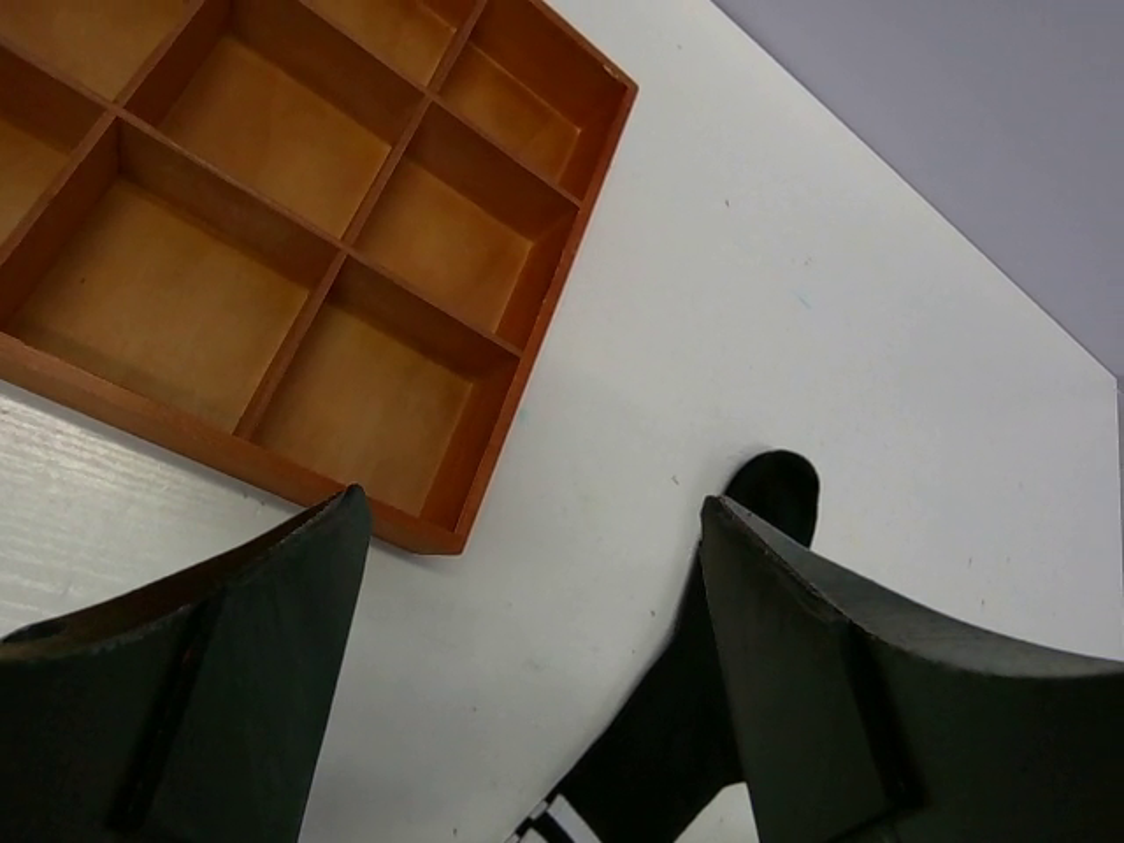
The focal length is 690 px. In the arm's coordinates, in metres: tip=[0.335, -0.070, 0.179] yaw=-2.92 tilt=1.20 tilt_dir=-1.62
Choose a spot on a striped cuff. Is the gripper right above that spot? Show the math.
Striped cuff: pixel (545, 817)
Where the gripper would land: (322, 542)
Offset right in the image ≈ 0.112 m
Offset up in the image ≈ -0.122 m
Image right, in the arm's axes = (cos(yaw), sin(yaw)) = (cos(-2.92), sin(-2.92)) = (-0.976, -0.220)
Image up, in the arm's axes = (-sin(yaw), cos(yaw)) = (0.220, -0.976)
Move = offset right * image right + offset up * image up = 0.112 * (-0.976, -0.220) + (-0.122) * (0.220, -0.976) = (-0.136, 0.094) m
Target = tip + move = (0.335, -0.070) + (-0.136, 0.094) = (0.199, 0.024) m
Distance to move = sqrt((-0.136)^2 + 0.094^2) = 0.165 m
Lined up (within 0.02 m)? 0.165 >= 0.02, so no
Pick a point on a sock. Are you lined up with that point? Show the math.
Sock: pixel (664, 756)
Where the gripper would land: (322, 542)
Offset right in the image ≈ 0.183 m
Offset up in the image ≈ -0.102 m
Image right, in the arm's axes = (cos(yaw), sin(yaw)) = (cos(-2.92), sin(-2.92)) = (-0.976, -0.220)
Image up, in the arm's axes = (-sin(yaw), cos(yaw)) = (0.220, -0.976)
Move = offset right * image right + offset up * image up = 0.183 * (-0.976, -0.220) + (-0.102) * (0.220, -0.976) = (-0.201, 0.059) m
Target = tip + move = (0.335, -0.070) + (-0.201, 0.059) = (0.134, -0.011) m
Distance to move = sqrt((-0.201)^2 + 0.059^2) = 0.209 m
Lined up (within 0.02 m)? 0.209 >= 0.02, so no
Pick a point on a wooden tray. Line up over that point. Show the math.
Wooden tray: pixel (294, 220)
Where the gripper would land: (322, 542)
Offset right in the image ≈ -0.034 m
Offset up in the image ≈ 0.114 m
Image right, in the arm's axes = (cos(yaw), sin(yaw)) = (cos(-2.92), sin(-2.92)) = (-0.976, -0.220)
Image up, in the arm's axes = (-sin(yaw), cos(yaw)) = (0.220, -0.976)
Move = offset right * image right + offset up * image up = -0.034 * (-0.976, -0.220) + 0.114 * (0.220, -0.976) = (0.058, -0.104) m
Target = tip + move = (0.335, -0.070) + (0.058, -0.104) = (0.393, -0.174) m
Distance to move = sqrt(0.058^2 + (-0.104)^2) = 0.119 m
Already lined up (within 0.02 m)? 0.119 >= 0.02, so no
